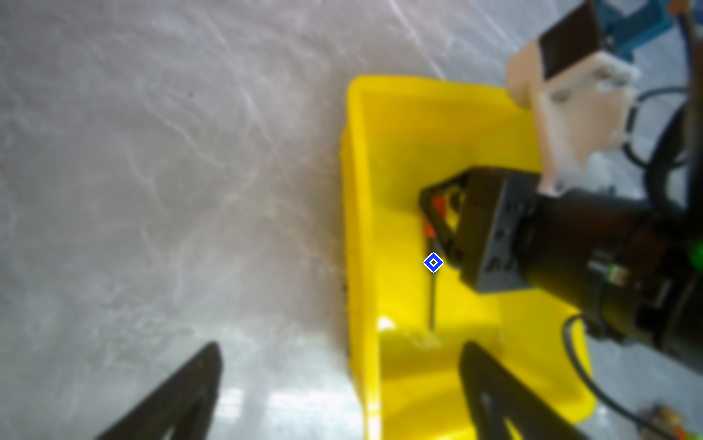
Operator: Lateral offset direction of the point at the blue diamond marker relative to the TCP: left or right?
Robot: Right
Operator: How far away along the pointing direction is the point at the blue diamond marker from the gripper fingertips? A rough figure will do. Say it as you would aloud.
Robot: Fourteen centimetres
